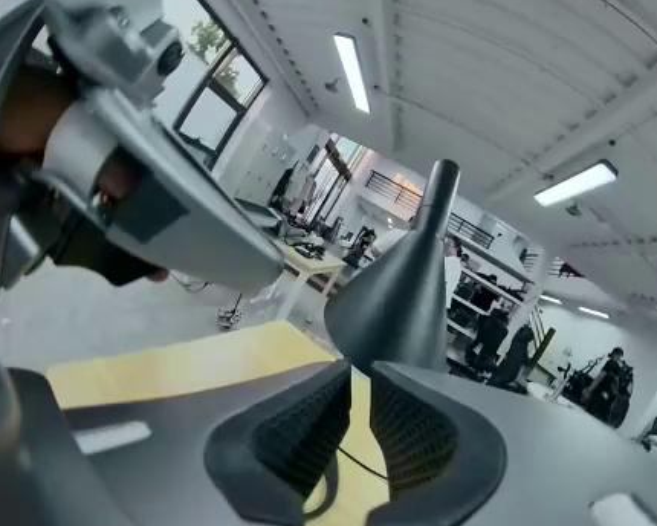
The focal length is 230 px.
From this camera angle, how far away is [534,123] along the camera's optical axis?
183.7cm

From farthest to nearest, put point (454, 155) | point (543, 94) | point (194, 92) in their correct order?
1. point (454, 155)
2. point (194, 92)
3. point (543, 94)

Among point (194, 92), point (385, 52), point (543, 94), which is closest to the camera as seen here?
point (543, 94)

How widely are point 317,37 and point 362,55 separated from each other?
2.558ft

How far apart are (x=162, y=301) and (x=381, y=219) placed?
4736 millimetres

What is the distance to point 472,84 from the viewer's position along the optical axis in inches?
77.47

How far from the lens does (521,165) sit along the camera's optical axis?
106.68 inches

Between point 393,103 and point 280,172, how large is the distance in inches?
112.40

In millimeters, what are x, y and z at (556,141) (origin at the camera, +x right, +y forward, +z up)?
(2757, 1797, 1479)

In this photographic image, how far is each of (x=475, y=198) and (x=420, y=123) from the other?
2.198m

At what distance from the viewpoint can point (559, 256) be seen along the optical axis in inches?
144.04

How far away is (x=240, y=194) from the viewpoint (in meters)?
4.402

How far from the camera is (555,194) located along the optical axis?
208.1 cm

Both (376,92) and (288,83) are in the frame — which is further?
(288,83)

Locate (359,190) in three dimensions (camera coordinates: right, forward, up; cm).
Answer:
(76.6, 561.7, 183.3)

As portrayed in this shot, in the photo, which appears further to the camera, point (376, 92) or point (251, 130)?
point (251, 130)

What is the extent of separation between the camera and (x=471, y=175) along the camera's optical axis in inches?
157.14

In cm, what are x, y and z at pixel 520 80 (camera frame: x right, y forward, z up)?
(191.3, 147.0, 188.2)

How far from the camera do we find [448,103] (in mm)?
2545

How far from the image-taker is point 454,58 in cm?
177.0

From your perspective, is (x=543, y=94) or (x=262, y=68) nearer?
(x=543, y=94)

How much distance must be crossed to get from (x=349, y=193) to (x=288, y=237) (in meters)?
4.016

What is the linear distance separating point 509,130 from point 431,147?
1.844m
